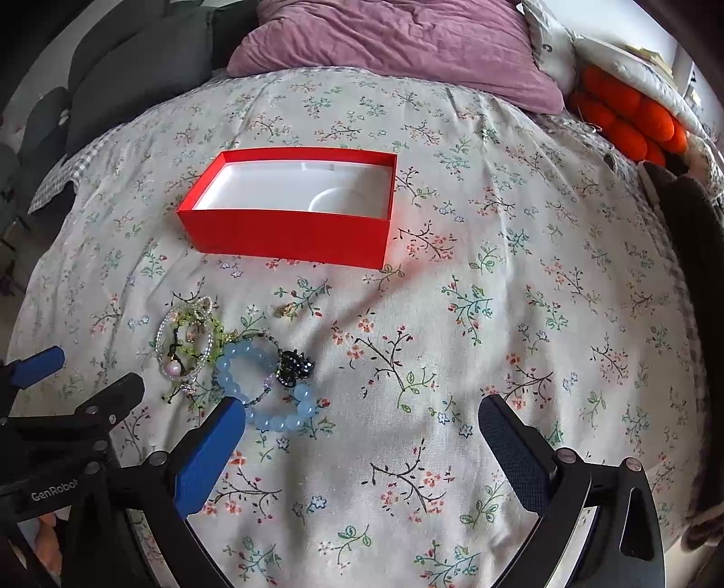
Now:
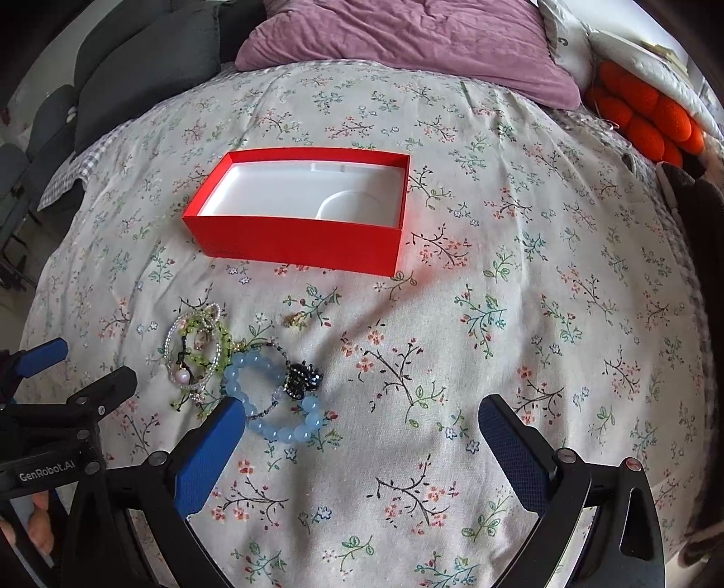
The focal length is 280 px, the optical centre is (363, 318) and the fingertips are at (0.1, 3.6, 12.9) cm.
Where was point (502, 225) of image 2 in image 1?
[486, 222]
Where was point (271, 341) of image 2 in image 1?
[262, 331]
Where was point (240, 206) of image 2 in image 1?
[234, 201]
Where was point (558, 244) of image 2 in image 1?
[541, 238]
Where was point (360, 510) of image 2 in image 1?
[356, 498]
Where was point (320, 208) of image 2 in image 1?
[310, 204]
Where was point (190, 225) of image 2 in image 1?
[183, 220]
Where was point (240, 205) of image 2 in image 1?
[232, 200]
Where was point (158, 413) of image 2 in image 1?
[149, 406]
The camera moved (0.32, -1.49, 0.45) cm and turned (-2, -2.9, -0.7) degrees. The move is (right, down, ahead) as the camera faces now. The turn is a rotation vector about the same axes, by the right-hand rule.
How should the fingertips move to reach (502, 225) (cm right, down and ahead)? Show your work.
In image 1: (486, 222)
Lens distortion: large, but it mostly cancels out here
Corrected for the turn = (486, 222) rotated by (2, 2.9, 0.7) degrees = (506, 210)
Disparity in y = 210 - 225 = -15 px
Pixels from centre = 210 - 318 = -108 px
Depth = (focal length * move down - pixels from centre * move ahead) / disparity = (280 * (-1.49) - (-108) * 0.45) / (-15) = (-417.2 - (-48.6)) / (-15) = -368.6 / (-15) = 24.6 cm
Right of the camera ~ 14.1 cm
Down from the camera ~ -9.3 cm
Offset = (right, down, depth) - fingertips = (14.1, -9.3, 24.6) - (0.1, 3.6, 12.9) = (14.0, -12.9, 11.7) cm
Between the fingers? no
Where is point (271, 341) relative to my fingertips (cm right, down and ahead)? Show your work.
In image 1: (262, 331)
Lens distortion: small
Corrected for the turn = (262, 331) rotated by (2, 2.9, 0.7) degrees = (278, 320)
Disparity in y = 320 - 341 = -21 px
Pixels from centre = 320 - 318 = 2 px
Depth = (focal length * move down - pixels from centre * move ahead) / disparity = (280 * (-1.49) - 2 * 0.45) / (-21) = (-417.2 - 0.9) / (-21) = -418.1 / (-21) = 19.9 cm
Right of the camera ~ -6.8 cm
Down from the camera ~ 1.7 cm
Offset = (right, down, depth) - fingertips = (-6.8, 1.7, 19.9) - (0.1, 3.6, 12.9) = (-6.9, -1.9, 7.0) cm
Between the fingers? no
